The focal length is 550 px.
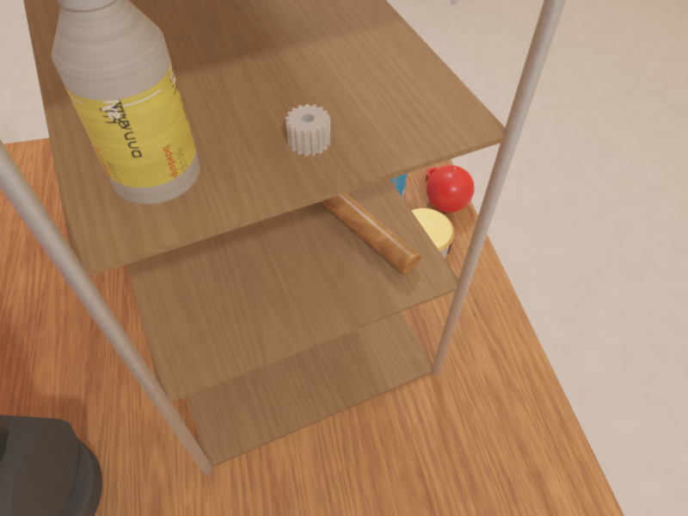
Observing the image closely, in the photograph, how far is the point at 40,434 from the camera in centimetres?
50.5

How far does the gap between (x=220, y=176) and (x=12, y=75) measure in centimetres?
223.6

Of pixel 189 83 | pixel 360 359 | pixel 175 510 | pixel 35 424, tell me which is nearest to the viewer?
pixel 189 83

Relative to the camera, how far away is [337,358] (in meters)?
0.707

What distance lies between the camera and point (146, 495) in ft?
2.007

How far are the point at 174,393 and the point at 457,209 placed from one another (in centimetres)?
51.7

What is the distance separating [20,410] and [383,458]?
0.444 meters

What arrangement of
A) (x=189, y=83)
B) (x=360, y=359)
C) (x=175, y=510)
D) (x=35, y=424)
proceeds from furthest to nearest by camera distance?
(x=360, y=359) → (x=175, y=510) → (x=35, y=424) → (x=189, y=83)

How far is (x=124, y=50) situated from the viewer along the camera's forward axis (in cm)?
27.3

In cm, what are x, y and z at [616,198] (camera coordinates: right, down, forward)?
(87.1, -19.1, 175.8)

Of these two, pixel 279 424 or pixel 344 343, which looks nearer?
pixel 279 424

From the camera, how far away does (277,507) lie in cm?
60.5

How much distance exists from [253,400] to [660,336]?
1.236m

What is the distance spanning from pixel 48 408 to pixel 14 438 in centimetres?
18.9

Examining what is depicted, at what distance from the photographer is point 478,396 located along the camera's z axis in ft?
2.238

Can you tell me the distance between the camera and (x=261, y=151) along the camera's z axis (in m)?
0.377

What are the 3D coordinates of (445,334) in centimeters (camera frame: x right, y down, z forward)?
(11.3, 8.5, 61.5)

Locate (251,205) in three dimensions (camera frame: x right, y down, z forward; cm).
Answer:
(-5.8, -3.3, 34.7)

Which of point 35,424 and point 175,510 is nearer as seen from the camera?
point 35,424

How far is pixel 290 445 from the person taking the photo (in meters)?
0.645

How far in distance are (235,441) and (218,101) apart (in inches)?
16.02

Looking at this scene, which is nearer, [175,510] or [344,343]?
[175,510]

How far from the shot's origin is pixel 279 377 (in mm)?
690
